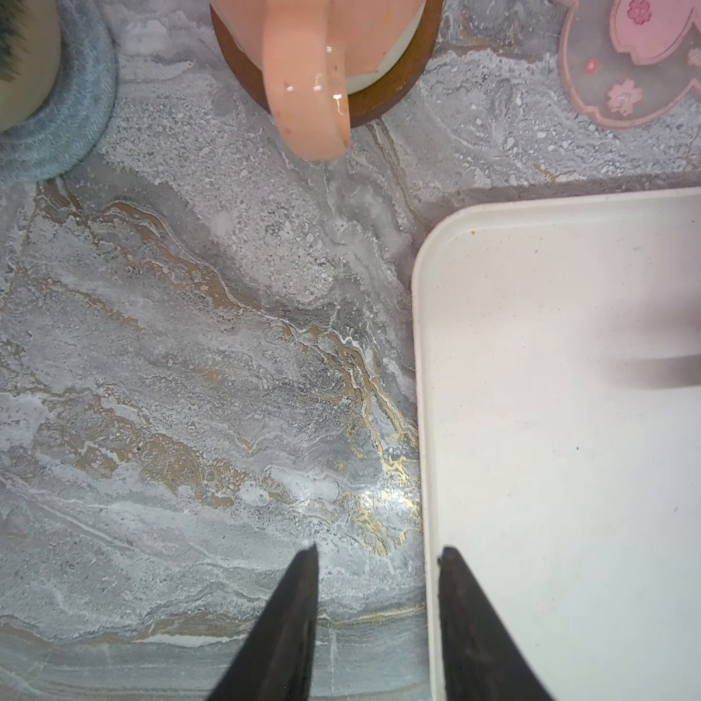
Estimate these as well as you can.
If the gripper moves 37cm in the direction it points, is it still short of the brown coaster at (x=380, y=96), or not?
No
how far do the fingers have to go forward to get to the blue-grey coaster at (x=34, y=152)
6.3in
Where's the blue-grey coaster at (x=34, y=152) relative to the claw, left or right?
Left
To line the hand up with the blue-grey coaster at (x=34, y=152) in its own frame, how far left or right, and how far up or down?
Left by 6.7in; up by 3.1in
